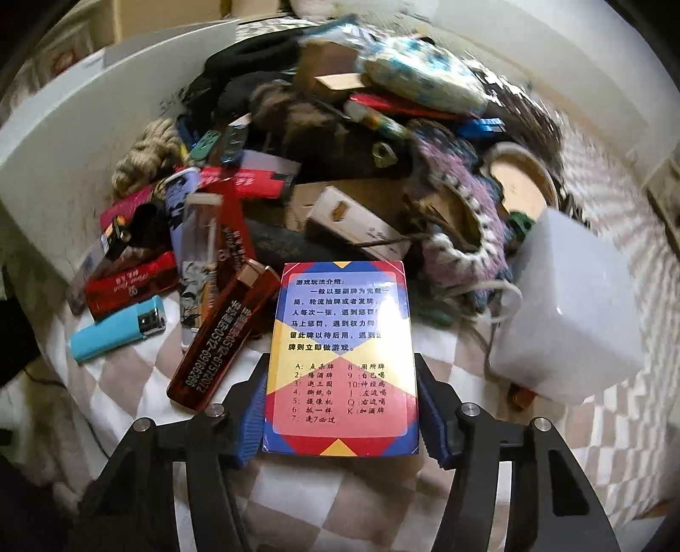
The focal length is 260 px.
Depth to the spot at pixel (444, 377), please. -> about 141 mm
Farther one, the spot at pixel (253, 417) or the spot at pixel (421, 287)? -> the spot at pixel (421, 287)
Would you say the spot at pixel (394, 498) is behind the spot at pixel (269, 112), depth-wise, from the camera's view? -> no
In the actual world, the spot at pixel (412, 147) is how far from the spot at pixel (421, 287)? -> about 82 mm
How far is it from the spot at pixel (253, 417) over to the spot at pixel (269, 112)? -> about 170 mm
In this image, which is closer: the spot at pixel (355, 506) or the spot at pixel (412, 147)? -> the spot at pixel (355, 506)
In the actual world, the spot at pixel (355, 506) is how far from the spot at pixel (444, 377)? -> about 90 mm
